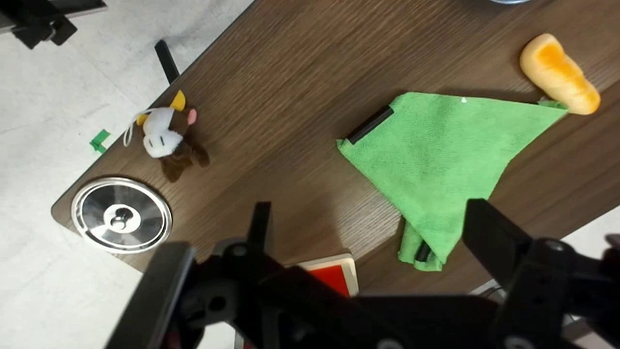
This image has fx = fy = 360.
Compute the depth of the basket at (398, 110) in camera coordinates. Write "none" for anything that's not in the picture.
none

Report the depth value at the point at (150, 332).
3.2 in

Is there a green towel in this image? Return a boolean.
True

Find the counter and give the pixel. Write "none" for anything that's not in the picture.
(290, 97)

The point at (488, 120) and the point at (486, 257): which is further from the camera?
The point at (488, 120)

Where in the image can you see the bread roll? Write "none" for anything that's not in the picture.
(559, 72)

